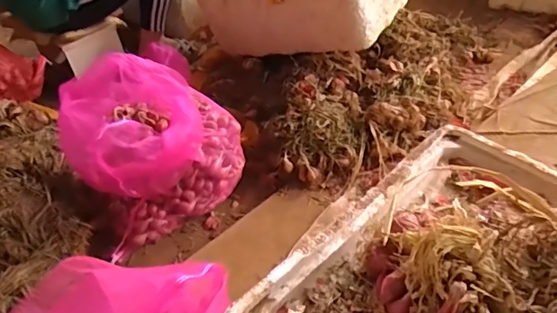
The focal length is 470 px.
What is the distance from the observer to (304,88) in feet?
4.169

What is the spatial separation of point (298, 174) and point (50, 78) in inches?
38.77

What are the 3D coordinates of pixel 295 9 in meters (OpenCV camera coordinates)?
(0.048, -0.421, 1.348)

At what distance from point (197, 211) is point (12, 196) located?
0.414 m

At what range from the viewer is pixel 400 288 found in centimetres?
43.0

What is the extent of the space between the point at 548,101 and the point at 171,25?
115.1cm

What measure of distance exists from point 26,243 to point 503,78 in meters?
1.302

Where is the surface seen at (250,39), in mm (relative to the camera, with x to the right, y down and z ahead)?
(-90, -375, 1515)

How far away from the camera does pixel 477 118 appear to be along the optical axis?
1241 millimetres

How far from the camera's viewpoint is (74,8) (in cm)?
143.6

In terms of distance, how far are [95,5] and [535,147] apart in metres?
1.274

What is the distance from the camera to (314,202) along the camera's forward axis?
1123 millimetres

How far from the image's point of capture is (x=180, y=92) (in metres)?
1.007

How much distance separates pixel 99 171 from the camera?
92.5 centimetres

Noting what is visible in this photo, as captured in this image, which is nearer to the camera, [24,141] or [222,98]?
[24,141]

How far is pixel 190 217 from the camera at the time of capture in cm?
109.7

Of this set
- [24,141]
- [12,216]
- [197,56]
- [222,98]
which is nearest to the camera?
[12,216]

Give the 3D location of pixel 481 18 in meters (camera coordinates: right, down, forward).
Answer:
(0.693, -0.471, 1.616)

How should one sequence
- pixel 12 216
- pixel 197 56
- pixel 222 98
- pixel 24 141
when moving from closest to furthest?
pixel 12 216, pixel 24 141, pixel 222 98, pixel 197 56

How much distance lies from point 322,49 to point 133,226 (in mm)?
750

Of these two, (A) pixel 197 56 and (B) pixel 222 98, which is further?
(A) pixel 197 56

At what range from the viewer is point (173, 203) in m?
1.051

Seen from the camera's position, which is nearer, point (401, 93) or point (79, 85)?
point (79, 85)
